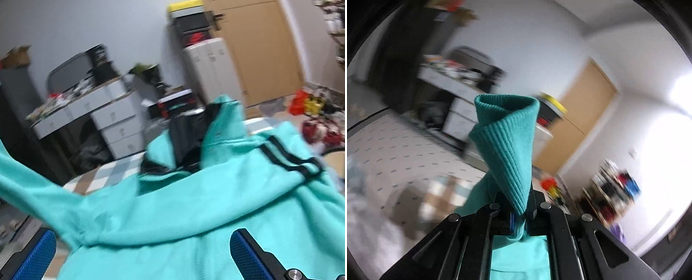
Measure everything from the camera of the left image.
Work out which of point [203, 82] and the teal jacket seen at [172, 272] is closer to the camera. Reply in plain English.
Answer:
The teal jacket seen at [172, 272], by the look of it.
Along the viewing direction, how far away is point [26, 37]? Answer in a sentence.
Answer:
I'd estimate 1.79 m.
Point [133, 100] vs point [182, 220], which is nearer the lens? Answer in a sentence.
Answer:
Point [182, 220] sits closer.
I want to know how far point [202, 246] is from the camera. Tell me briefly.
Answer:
Around 0.26 m.
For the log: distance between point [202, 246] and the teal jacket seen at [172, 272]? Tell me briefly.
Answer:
0.06 m or so.
